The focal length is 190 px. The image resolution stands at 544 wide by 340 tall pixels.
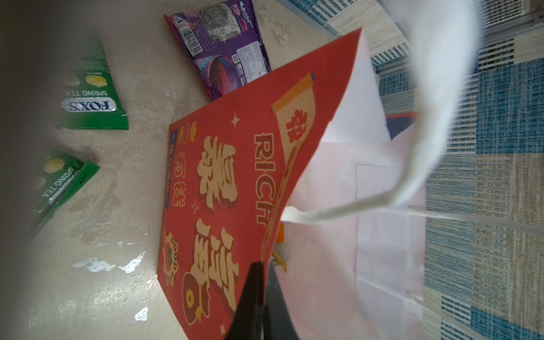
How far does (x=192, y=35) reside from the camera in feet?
0.901

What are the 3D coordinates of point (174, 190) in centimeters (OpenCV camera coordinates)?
(-11.1, 3.1, 24.2)

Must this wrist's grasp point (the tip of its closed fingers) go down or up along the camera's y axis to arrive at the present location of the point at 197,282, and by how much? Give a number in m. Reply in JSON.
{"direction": "down", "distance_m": 0.043}

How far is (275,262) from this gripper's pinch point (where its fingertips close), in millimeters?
158

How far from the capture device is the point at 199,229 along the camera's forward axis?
173 mm

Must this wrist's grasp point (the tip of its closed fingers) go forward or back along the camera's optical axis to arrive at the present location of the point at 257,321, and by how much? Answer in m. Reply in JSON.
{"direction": "back", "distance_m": 0.032}

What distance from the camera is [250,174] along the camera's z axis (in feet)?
0.412

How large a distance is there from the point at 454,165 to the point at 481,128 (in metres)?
0.110

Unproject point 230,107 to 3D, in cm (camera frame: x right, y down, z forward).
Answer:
(-2.7, -4.5, 16.1)

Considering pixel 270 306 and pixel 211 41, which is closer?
pixel 270 306

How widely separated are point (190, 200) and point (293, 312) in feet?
0.556

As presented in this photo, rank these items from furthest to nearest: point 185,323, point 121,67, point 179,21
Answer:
point 179,21 → point 121,67 → point 185,323

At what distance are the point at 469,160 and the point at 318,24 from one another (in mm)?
565

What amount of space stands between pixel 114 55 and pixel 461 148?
849 mm

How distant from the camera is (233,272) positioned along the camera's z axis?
0.403 feet

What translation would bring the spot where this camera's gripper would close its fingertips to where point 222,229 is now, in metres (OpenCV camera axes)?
(-0.028, -0.006, 0.048)

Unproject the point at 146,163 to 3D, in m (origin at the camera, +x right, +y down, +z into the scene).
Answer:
(-0.160, -0.002, 0.265)

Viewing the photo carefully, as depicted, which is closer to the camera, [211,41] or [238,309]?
[238,309]

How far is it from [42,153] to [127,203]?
95mm

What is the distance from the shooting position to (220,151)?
162mm

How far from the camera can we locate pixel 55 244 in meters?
0.215

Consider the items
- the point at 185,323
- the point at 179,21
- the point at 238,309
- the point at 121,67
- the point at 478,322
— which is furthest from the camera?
the point at 478,322

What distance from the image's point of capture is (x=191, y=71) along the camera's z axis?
299 mm

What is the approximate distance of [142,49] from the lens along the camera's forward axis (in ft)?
0.853

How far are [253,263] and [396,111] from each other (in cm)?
82.3

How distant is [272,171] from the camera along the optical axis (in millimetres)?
111

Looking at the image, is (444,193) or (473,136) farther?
(444,193)
